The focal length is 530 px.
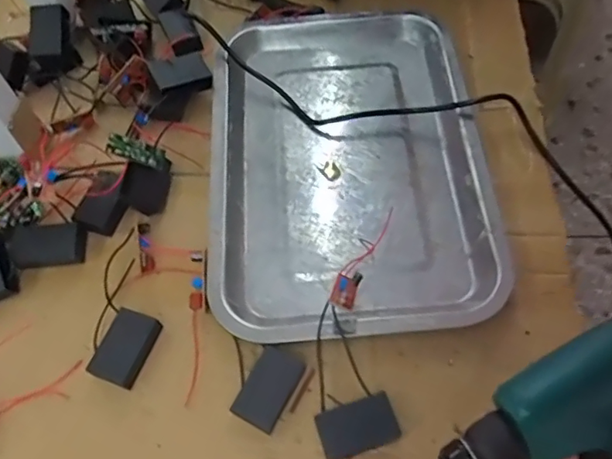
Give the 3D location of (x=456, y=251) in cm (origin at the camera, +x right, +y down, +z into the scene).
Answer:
(11.1, 1.7, 39.1)

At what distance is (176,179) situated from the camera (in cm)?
44.0

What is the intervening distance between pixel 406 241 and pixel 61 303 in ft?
0.843

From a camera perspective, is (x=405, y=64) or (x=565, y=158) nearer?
(x=405, y=64)

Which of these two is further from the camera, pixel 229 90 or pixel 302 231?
pixel 229 90

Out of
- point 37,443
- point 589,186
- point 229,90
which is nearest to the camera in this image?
point 37,443

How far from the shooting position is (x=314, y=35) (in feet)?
1.642

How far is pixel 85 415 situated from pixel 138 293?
0.088 meters

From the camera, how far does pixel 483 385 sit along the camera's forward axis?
34.5 cm

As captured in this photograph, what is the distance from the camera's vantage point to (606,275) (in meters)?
1.233

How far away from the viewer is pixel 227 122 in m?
0.448

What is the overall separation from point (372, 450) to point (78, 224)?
10.53 inches

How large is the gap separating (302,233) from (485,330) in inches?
5.89

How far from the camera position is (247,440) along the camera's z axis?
33.7 cm

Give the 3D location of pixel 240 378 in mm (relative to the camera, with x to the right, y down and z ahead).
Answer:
(-44, 99, 352)

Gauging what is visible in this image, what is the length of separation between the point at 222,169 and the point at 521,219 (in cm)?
23.4

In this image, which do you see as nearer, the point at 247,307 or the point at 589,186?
the point at 247,307

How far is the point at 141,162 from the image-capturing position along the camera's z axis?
16.10 inches

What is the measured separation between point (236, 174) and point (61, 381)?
0.195 metres

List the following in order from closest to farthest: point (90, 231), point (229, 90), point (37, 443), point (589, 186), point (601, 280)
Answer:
point (37, 443)
point (90, 231)
point (229, 90)
point (601, 280)
point (589, 186)

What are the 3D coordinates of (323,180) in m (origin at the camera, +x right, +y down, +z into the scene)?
(0.014, -0.039, 0.428)

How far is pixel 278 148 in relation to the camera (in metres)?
0.448

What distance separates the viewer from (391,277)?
38.3cm
